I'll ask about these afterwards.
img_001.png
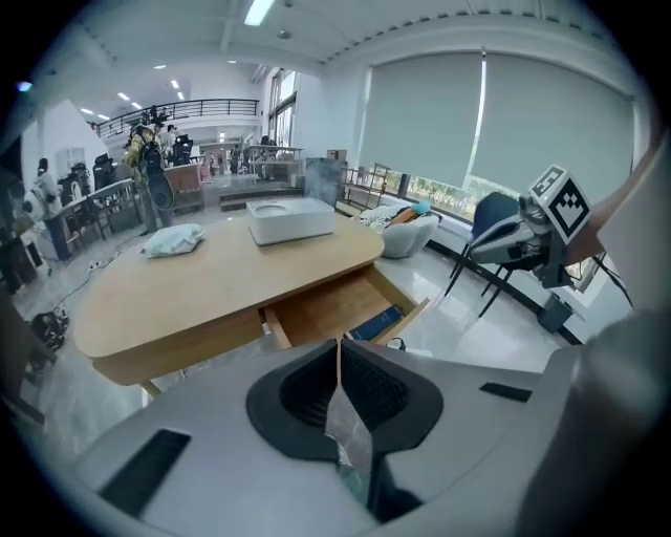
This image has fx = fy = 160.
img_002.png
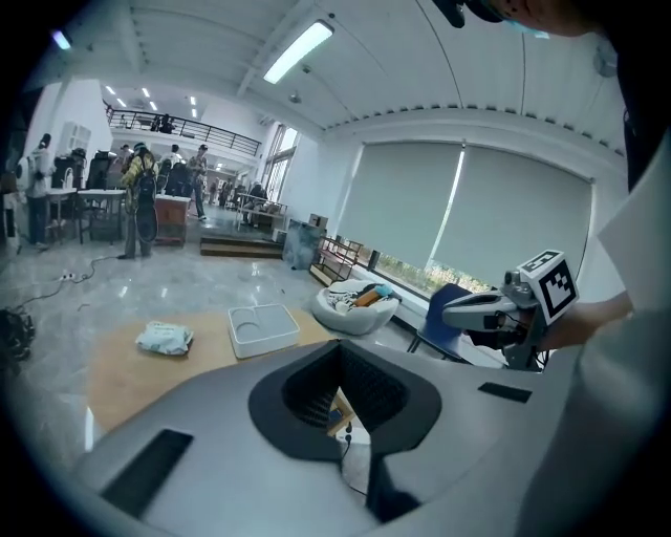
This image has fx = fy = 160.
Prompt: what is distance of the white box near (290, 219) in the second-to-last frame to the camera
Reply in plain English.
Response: Judging by eye, the white box near (290, 219) in the second-to-last frame is 0.43 m from the camera.

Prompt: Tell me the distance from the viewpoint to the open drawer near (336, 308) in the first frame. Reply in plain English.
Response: The open drawer near (336, 308) in the first frame appears at a camera distance of 0.42 m.

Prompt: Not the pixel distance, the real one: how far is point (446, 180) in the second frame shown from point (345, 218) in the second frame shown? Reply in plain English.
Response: Measured in 3D, the distance from point (446, 180) in the second frame shown to point (345, 218) in the second frame shown is 1.73 m.

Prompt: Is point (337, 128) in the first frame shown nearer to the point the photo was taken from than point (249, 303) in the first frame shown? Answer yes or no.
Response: No.

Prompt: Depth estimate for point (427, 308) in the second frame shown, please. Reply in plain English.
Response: The z-distance from the camera to point (427, 308) in the second frame shown is 1.73 m.

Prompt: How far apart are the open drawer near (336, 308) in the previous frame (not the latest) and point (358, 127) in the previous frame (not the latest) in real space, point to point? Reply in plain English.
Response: The estimated distance from point (358, 127) in the previous frame (not the latest) to the open drawer near (336, 308) in the previous frame (not the latest) is 2.91 m.

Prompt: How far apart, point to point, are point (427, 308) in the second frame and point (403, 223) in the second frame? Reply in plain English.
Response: A string stretched from point (427, 308) in the second frame to point (403, 223) in the second frame would measure 1.20 m.

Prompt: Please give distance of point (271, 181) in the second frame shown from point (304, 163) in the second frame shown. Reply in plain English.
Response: The actual distance between point (271, 181) in the second frame shown and point (304, 163) in the second frame shown is close to 1.99 m.

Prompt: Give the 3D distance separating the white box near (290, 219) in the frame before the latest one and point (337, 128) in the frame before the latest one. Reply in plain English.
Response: A straight line from the white box near (290, 219) in the frame before the latest one to point (337, 128) in the frame before the latest one would be 3.00 m long.

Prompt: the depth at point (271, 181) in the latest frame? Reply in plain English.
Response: The depth of point (271, 181) in the latest frame is 4.81 m.

